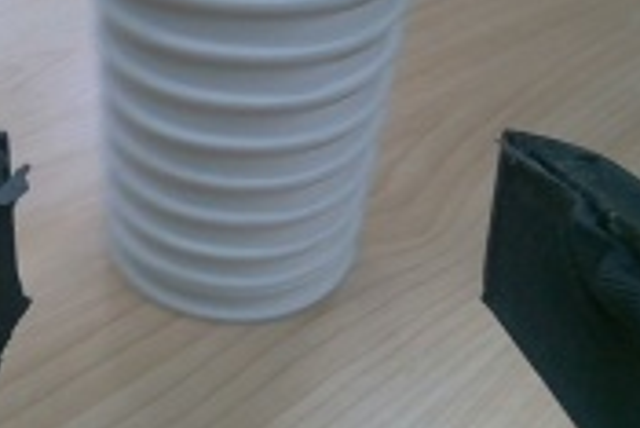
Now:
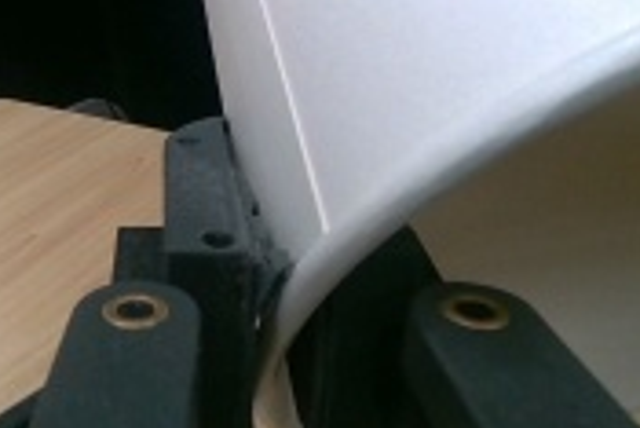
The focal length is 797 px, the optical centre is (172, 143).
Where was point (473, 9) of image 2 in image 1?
out of view
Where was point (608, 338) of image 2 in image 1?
out of view
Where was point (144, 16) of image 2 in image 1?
out of view
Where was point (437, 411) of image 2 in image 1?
on the gripper
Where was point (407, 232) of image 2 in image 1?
on the gripper
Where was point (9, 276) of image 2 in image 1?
out of view
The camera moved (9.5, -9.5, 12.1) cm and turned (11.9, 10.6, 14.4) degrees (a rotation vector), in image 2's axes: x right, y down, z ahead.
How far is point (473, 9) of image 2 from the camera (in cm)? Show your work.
Match in image 1: out of view, so can't triangulate
Depth ~ 6.8 cm
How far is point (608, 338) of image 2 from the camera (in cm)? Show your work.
Match in image 1: out of view, so can't triangulate
Depth ~ 14.9 cm
